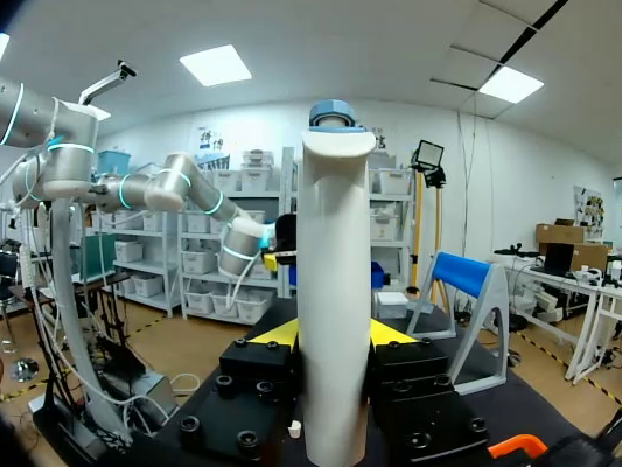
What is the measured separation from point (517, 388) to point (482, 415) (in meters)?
0.127

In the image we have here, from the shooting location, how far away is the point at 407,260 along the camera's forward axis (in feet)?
8.244

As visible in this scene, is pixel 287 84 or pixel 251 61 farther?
pixel 287 84

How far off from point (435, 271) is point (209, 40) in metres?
2.372

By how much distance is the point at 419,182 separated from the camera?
6.527 feet

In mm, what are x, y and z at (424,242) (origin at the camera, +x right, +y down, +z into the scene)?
(1249, 99, 2529)

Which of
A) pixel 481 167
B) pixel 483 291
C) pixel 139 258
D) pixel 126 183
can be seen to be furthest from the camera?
pixel 139 258

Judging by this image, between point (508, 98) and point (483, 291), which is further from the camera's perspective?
point (508, 98)

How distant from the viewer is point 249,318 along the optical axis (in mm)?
2284

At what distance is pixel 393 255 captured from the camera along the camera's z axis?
2633 millimetres

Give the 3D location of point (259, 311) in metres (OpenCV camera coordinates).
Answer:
(-0.500, 0.737, 2.244)

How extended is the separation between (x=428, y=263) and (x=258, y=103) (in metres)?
2.845

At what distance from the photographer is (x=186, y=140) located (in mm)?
2929

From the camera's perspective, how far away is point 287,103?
2.738m

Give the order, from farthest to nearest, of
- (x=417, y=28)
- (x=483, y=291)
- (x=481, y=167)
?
1. (x=481, y=167)
2. (x=417, y=28)
3. (x=483, y=291)

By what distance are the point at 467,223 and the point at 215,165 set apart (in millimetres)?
3165

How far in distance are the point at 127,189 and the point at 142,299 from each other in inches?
101.39

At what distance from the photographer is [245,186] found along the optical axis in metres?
2.342

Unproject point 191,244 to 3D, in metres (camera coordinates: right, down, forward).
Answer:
(-1.498, 0.140, 2.839)

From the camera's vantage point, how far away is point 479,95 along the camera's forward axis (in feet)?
6.509

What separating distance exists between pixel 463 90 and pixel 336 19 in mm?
1635

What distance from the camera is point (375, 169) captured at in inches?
85.16

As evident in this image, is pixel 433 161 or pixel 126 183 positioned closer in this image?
pixel 126 183
